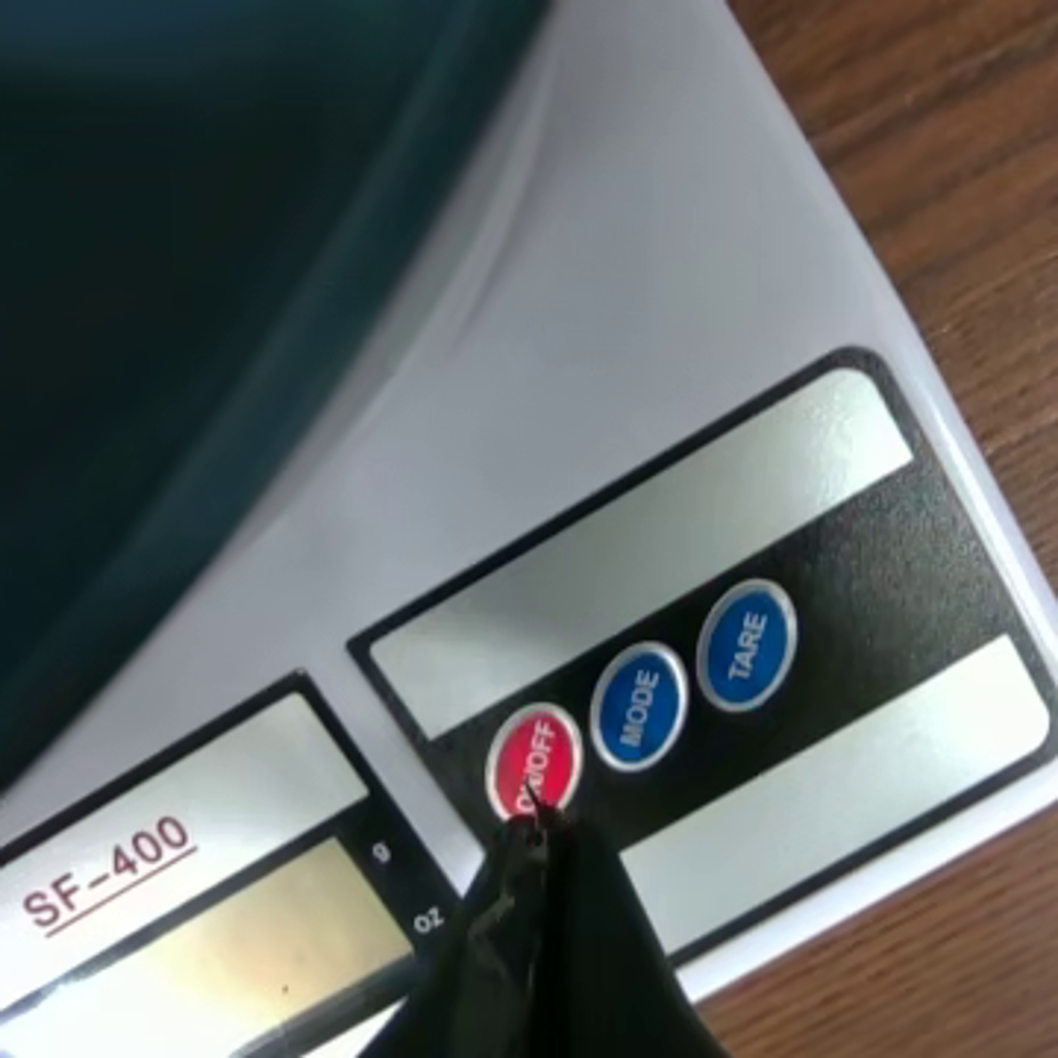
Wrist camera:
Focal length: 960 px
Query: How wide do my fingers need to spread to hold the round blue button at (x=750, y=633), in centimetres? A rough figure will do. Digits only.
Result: 1
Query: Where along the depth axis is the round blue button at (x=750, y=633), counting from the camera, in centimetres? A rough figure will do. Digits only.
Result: 11
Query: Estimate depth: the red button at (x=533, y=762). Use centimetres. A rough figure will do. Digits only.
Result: 11
